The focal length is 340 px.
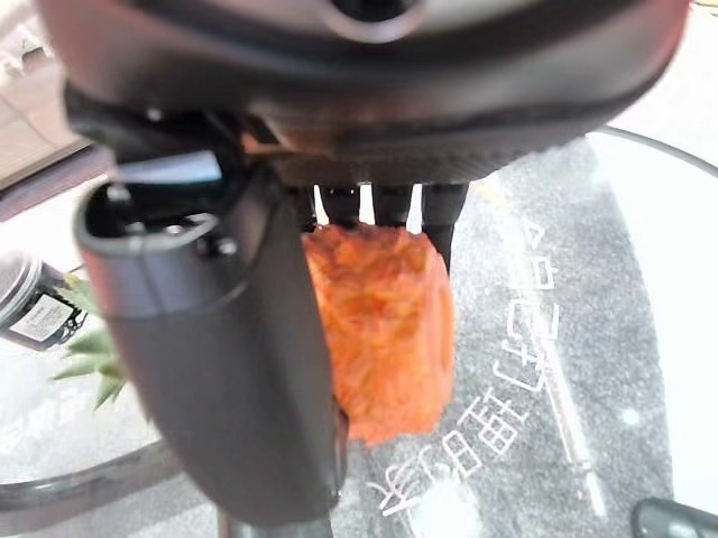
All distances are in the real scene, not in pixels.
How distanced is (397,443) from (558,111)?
0.476 ft

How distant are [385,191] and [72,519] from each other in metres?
0.26

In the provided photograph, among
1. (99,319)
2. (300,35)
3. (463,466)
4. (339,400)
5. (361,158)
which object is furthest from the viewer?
(99,319)

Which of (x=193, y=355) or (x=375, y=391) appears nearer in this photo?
(x=193, y=355)

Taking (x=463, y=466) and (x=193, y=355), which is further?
(x=463, y=466)

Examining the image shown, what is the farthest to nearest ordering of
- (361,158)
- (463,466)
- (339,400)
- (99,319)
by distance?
(99,319) → (463,466) → (339,400) → (361,158)

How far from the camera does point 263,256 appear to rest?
4.7cm

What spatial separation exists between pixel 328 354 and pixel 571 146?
0.20 m

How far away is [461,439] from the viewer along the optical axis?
0.14 metres

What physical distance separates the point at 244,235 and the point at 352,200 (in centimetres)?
8.1

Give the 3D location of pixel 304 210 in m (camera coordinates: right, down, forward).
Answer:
(-0.019, -0.025, 0.122)

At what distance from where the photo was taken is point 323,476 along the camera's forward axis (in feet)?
0.20

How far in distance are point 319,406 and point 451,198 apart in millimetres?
89

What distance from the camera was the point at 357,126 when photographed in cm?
4.7

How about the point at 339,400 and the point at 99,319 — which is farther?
the point at 99,319

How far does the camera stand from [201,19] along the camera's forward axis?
34 mm

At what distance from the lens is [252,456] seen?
53 millimetres

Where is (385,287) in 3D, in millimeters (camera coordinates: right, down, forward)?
(8, 3, 102)

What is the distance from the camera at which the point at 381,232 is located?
0.375 ft

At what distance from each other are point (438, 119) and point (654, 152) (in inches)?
7.61

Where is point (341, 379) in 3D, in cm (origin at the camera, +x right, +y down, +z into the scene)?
(-0.5, 2.9, 9.7)

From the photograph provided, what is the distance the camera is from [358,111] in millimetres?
44

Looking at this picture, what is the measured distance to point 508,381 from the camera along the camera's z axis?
0.15 meters
